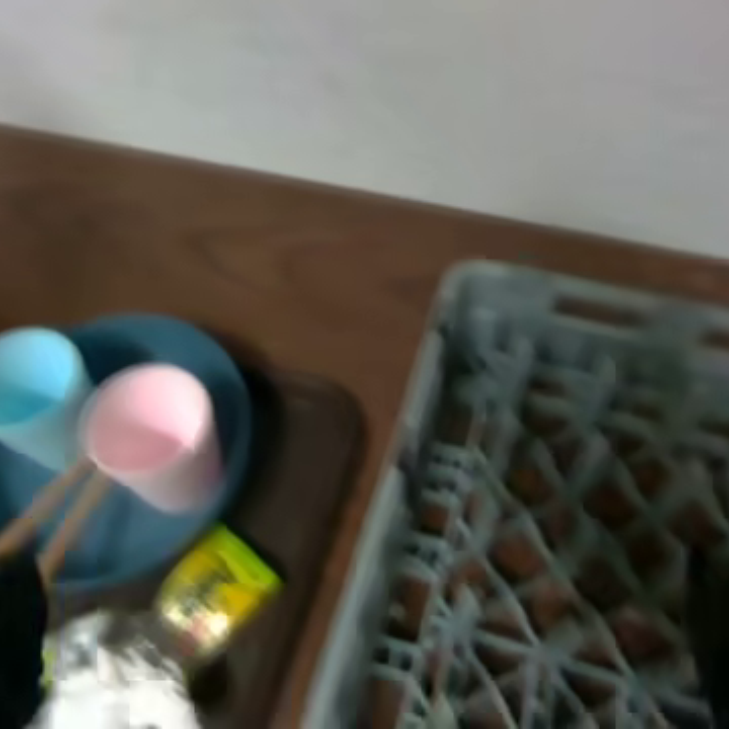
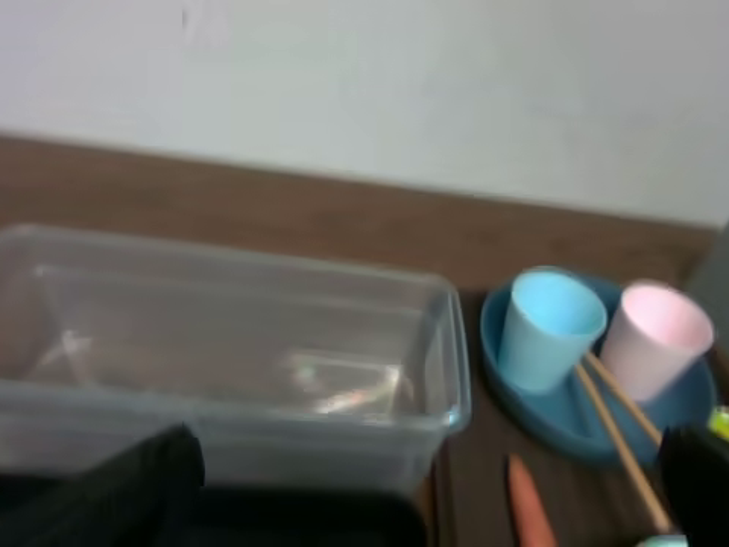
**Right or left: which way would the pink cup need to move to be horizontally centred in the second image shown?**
left

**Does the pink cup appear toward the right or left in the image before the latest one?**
left

